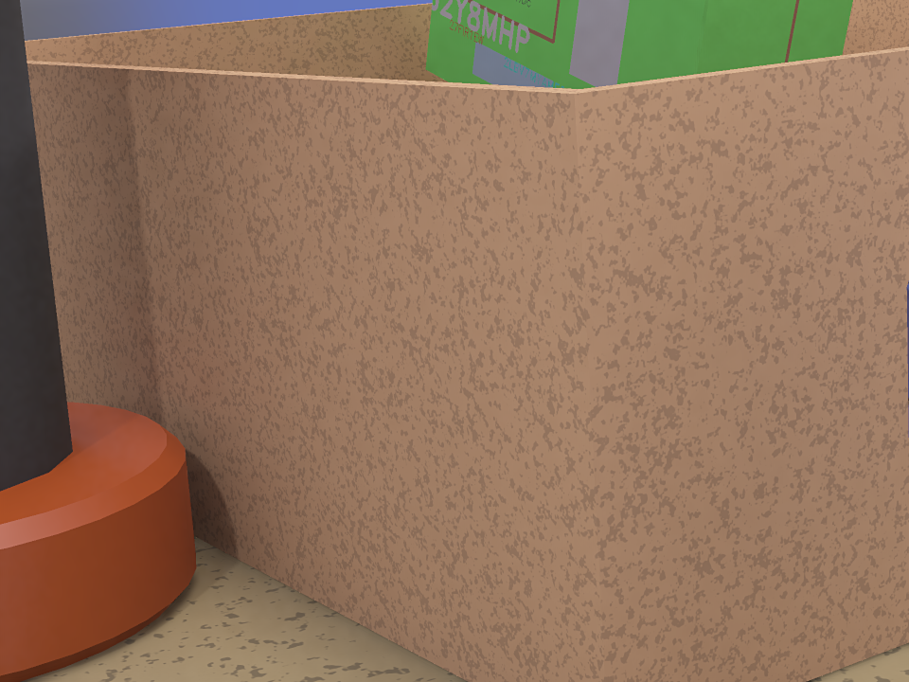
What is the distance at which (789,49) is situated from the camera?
0.613 metres

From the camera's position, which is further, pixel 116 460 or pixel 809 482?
pixel 116 460

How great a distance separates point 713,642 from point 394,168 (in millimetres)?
110

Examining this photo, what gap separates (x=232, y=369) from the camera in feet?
1.422

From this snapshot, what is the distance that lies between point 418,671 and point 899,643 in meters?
0.098

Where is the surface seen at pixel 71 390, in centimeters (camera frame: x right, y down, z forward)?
(-11.1, 1.4, 52.6)

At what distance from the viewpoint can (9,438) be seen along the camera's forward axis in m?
0.402

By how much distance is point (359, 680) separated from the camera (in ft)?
1.224

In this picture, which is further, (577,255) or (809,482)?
(809,482)

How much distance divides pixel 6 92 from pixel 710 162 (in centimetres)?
16.2

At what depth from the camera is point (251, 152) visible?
0.405 meters

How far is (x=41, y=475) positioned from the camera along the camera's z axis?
1.347 feet

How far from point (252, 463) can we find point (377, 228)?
0.092 metres

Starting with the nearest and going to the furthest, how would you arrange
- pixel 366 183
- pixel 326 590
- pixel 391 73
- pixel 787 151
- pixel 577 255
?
pixel 577 255 < pixel 787 151 < pixel 366 183 < pixel 326 590 < pixel 391 73

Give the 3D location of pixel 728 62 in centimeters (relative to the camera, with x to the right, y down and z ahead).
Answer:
(9.1, -9.2, 59.9)

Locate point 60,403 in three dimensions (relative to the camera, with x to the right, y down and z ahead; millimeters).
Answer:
(-92, 14, 422)

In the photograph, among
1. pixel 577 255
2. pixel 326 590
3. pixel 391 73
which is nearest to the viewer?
pixel 577 255

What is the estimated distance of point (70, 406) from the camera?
18.59 inches

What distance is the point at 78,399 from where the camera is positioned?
52.3 centimetres

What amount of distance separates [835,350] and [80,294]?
24.0 cm

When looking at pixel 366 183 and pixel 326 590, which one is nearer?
pixel 366 183

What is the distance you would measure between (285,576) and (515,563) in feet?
0.329

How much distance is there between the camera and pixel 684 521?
33.2 centimetres
